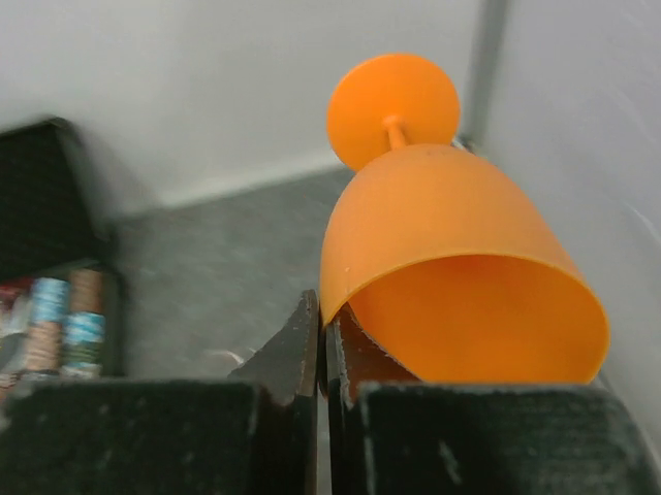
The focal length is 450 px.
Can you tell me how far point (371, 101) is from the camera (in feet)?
0.783

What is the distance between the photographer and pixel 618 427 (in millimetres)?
32

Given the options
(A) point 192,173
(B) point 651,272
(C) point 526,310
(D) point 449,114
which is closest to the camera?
(C) point 526,310

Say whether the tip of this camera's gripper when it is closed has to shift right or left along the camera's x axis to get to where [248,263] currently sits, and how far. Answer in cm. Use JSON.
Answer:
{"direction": "left", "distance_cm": 12.2}

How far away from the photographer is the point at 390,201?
12.9 centimetres

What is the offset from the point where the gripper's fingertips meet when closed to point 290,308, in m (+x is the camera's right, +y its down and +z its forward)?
(-0.053, 0.069, 0.476)

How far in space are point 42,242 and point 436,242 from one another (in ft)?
2.309

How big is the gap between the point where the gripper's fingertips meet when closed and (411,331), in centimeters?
3.8

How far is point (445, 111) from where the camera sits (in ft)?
0.806

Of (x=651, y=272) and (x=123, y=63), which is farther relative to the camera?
(x=123, y=63)

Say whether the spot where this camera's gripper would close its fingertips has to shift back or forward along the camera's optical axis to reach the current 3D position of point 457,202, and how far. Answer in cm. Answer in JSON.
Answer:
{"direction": "back", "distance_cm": 2.8}

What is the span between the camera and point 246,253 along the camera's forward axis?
2.266ft

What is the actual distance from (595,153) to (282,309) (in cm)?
42.9

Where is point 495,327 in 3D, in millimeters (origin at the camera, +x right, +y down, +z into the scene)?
(57, 28, 154)

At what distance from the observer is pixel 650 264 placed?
1.472ft

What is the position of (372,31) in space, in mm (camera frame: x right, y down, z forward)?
(58, -301, 620)

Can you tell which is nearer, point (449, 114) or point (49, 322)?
point (449, 114)

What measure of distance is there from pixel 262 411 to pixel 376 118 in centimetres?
22.4

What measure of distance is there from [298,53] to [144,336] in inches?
17.95

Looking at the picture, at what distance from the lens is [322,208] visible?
0.724 meters

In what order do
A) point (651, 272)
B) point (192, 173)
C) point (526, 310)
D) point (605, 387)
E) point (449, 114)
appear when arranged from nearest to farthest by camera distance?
point (526, 310)
point (449, 114)
point (651, 272)
point (605, 387)
point (192, 173)

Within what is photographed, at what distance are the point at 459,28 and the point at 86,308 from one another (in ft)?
2.125

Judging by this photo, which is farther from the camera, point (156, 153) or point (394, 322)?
point (156, 153)

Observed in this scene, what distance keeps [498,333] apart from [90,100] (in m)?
0.657

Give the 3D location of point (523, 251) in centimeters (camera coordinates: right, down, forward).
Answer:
(4.5, 0.1, 10.4)

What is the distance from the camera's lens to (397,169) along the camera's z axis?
0.143 m

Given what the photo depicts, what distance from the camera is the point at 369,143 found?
0.250 meters
